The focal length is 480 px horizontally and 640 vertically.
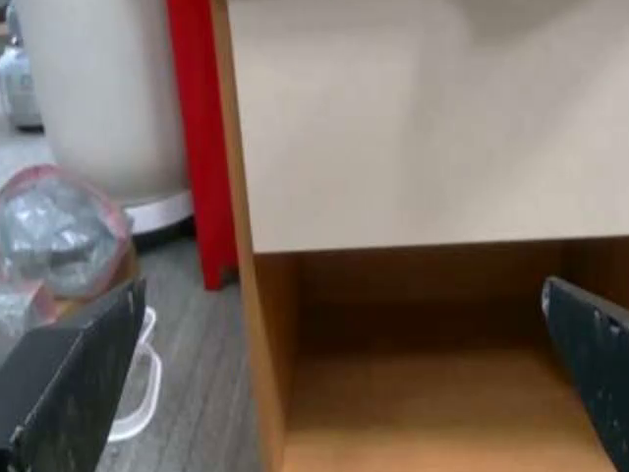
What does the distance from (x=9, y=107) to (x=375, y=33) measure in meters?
2.084

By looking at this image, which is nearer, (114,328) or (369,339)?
(114,328)

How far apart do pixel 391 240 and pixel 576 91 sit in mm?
139

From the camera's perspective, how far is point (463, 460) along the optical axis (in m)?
0.483

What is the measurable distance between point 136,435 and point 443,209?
489mm

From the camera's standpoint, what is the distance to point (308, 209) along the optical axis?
356mm

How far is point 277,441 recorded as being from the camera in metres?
0.460

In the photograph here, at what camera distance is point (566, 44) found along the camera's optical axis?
12.16 inches

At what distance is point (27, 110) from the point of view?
6.266 ft

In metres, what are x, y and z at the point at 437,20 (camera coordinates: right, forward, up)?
(0.076, 0.309, 0.100)

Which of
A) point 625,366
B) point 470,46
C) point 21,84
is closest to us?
point 625,366

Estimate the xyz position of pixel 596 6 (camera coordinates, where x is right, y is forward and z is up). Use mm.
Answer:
(169, 301, 103)

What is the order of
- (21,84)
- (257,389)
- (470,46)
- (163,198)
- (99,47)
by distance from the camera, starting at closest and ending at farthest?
1. (470,46)
2. (257,389)
3. (99,47)
4. (163,198)
5. (21,84)

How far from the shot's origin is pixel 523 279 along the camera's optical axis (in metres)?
0.686

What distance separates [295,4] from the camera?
1.020ft

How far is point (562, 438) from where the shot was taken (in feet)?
1.633

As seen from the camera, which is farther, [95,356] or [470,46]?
[470,46]

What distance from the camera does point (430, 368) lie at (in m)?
0.595

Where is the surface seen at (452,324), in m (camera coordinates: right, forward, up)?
(0.188, 0.658, -0.091)

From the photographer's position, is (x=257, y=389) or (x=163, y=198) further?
(x=163, y=198)

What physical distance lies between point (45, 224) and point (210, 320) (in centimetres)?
32.1

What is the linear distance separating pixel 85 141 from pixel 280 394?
65.7 centimetres

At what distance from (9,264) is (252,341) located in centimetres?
64.6
